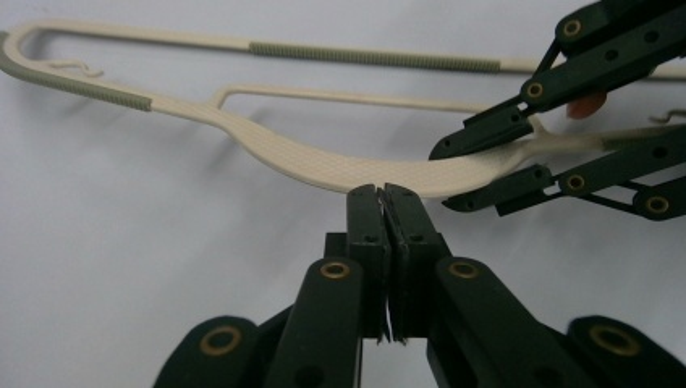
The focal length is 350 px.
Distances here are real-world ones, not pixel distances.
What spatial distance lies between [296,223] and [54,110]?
15.1 cm

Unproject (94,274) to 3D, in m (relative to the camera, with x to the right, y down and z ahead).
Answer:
(-0.113, 0.036, 0.159)

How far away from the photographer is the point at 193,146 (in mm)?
186

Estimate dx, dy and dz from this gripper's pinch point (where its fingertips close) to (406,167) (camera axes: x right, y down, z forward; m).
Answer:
(0.013, -0.017, 0.009)

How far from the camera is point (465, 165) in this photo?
0.419ft

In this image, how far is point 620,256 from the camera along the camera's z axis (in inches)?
6.63

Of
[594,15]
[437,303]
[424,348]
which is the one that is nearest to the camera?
[437,303]

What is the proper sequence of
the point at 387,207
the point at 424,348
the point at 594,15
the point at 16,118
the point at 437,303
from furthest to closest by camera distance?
the point at 16,118
the point at 424,348
the point at 594,15
the point at 387,207
the point at 437,303

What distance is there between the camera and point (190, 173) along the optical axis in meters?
0.180

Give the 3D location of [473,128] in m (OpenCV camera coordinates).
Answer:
(0.048, -0.024, 0.128)

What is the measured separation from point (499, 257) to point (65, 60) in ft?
0.861

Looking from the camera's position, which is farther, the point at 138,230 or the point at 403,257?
the point at 138,230

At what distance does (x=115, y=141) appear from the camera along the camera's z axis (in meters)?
0.186

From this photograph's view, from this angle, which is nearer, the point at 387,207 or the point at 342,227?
the point at 387,207

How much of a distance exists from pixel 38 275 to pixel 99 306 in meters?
0.034

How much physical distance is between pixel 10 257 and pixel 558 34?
24.8 cm

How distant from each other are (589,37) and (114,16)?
0.258 metres

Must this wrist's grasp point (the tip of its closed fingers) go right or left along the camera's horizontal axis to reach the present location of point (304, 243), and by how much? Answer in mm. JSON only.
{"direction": "left", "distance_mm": 28}

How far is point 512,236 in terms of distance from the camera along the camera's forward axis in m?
0.171

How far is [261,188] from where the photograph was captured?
6.97 inches

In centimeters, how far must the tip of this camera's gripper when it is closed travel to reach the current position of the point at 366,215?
2.6

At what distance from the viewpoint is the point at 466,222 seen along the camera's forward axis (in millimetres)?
173

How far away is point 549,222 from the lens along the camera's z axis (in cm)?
17.5

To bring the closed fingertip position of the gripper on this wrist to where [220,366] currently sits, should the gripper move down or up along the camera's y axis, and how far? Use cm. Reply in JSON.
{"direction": "down", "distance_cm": 1.8}

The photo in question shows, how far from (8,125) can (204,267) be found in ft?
0.454

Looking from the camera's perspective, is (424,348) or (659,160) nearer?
(659,160)

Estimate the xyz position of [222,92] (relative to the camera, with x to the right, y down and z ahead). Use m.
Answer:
(-0.068, -0.057, 0.197)
